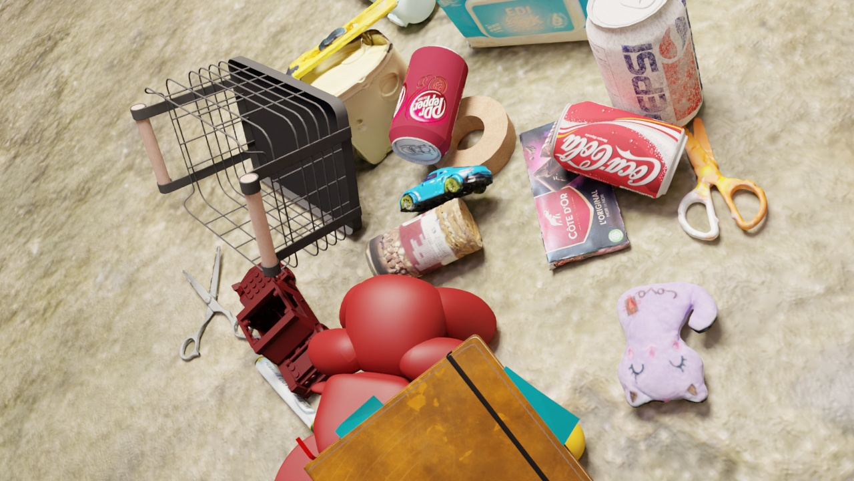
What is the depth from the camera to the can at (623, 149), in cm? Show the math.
Edges: (553, 127), (677, 165)
Physical span parallel to the image plane: about 11.4 cm
Span in pixels = sqrt((677 - 553)^2 + (165 - 127)^2) = 130 px
Focal length: about 610 px
Depth = focal length * physical span / span in pixels = 610 * 11.4 / 130 = 53.5 cm
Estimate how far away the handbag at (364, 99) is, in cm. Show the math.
Edges: (322, 61), (391, 150)
Physical span parallel to the image plane: about 12.6 cm
Span in pixels = sqrt((391 - 322)^2 + (150 - 61)^2) = 113 px
Depth = focal length * physical span / span in pixels = 610 * 12.6 / 113 = 68.0 cm
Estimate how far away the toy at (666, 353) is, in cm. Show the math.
Edges: (667, 282), (667, 401)
Physical span parallel to the image plane: about 9.3 cm
Span in pixels = 401 - 282 = 119 px
Depth = focal length * physical span / span in pixels = 610 * 9.3 / 119 = 47.7 cm
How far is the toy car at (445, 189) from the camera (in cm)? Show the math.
Edges: (399, 202), (491, 172)
Physical span parallel to the image plane: about 9.8 cm
Span in pixels = sqrt((491 - 399)^2 + (202 - 172)^2) = 97 px
Depth = focal length * physical span / span in pixels = 610 * 9.8 / 97 = 61.6 cm
